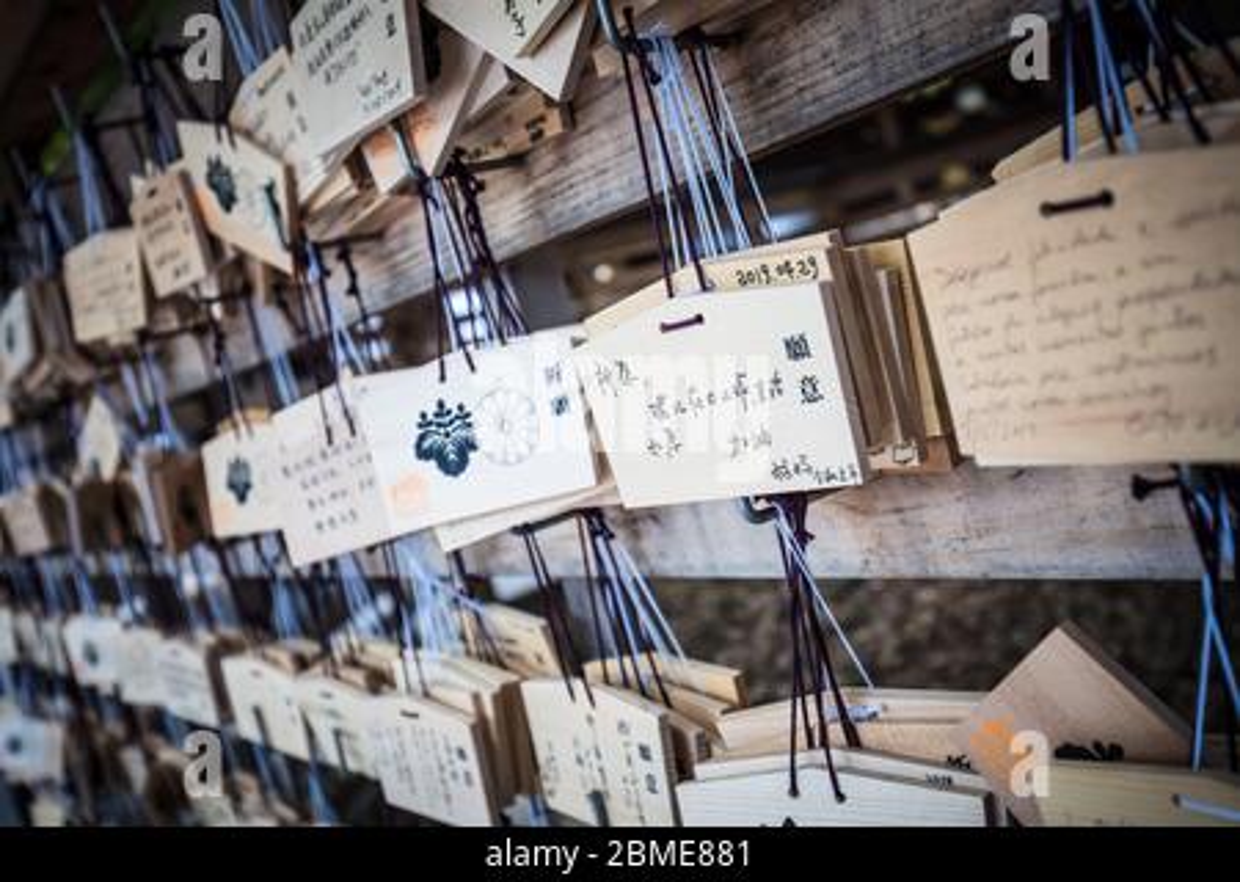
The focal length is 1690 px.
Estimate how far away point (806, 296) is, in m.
0.60
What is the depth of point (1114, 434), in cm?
54.4
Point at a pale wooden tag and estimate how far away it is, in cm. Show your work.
Location: (822, 800)
Edge pixels: (679, 797), (987, 803)
Span in pixels = √((987 - 679)² + (803 - 797)²) = 308 px
Real span ≈ 12.5 cm
Distance from the camera = focal length · real span / span in pixels = 1690 · 12.5 / 308 = 68.6 cm
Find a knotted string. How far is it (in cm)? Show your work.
Location: (555, 618)
Edge pixels: (527, 530), (591, 704)
Span in pixels = √((591 - 527)² + (704 - 530)²) = 185 px
Real span ≈ 10.7 cm
Distance from the camera = focal length · real span / span in pixels = 1690 · 10.7 / 185 = 97.7 cm
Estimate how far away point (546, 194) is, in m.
0.82
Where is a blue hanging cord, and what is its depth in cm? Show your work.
Location: (819, 596)
Edge pixels: (778, 519), (869, 687)
Span in pixels = √((869 - 778)² + (687 - 519)²) = 191 px
Real span ≈ 7.8 cm
Distance from the camera = focal length · real span / span in pixels = 1690 · 7.8 / 191 = 69.0 cm
